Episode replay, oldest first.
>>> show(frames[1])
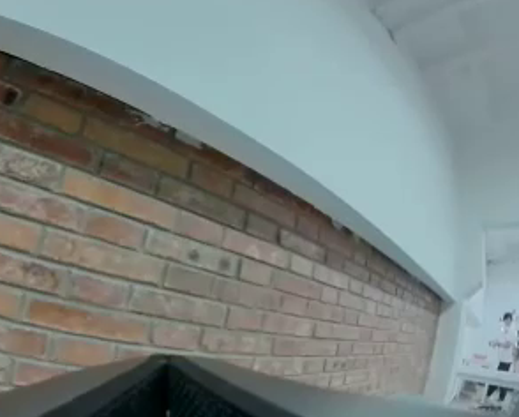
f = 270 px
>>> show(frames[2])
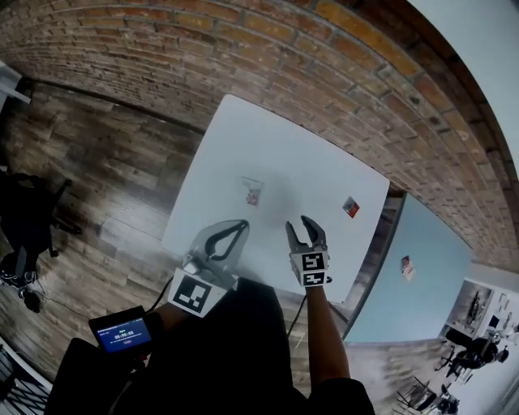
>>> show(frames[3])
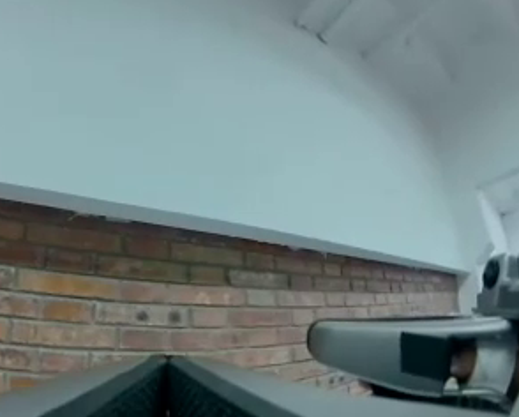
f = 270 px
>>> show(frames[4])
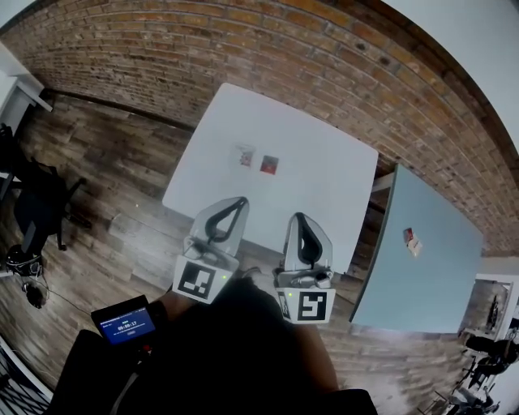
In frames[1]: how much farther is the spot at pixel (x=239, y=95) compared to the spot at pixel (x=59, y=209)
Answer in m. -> about 0.129 metres
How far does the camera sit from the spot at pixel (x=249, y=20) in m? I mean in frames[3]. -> about 1.118 metres
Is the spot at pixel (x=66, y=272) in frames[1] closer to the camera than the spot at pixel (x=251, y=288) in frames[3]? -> yep
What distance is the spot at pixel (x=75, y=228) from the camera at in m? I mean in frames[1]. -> about 0.355 metres
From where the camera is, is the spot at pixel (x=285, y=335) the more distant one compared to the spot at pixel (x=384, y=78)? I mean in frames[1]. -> nope
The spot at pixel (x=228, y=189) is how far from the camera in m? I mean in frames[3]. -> about 0.635 metres
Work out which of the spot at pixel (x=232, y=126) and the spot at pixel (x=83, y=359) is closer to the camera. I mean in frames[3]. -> the spot at pixel (x=83, y=359)
